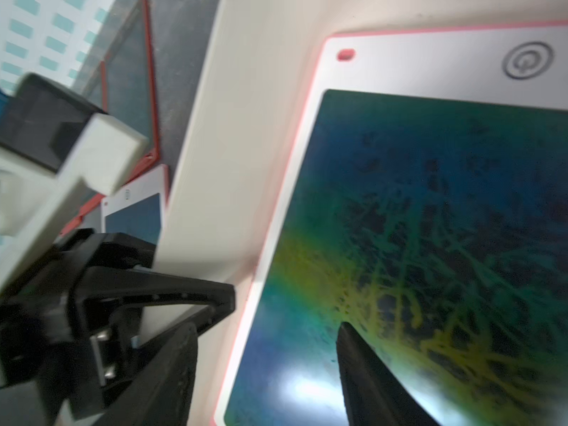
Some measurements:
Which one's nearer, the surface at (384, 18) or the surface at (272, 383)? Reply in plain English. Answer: It's the surface at (384, 18).
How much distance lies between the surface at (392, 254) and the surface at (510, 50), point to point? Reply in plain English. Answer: Close to 9.6 centimetres.
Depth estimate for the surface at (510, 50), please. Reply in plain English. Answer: It's roughly 10.8 centimetres from the lens.
